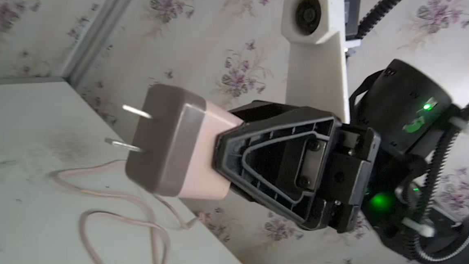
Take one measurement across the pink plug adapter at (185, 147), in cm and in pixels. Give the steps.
Physical size ≈ 4.1 cm
Edges: (171, 196), (200, 96)
Size in pixels = √((200 − 171)² + (196 − 96)²) = 104 px
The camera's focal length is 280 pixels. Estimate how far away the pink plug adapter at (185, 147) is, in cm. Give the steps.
Depth = focal length × physical size / size in pixels = 280 × 4.1 / 104 = 11.0 cm
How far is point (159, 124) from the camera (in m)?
0.114
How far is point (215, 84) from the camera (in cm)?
68.9
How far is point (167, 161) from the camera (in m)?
0.111
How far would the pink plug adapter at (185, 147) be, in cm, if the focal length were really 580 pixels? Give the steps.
Depth = focal length × physical size / size in pixels = 580 × 4.1 / 104 = 22.9 cm
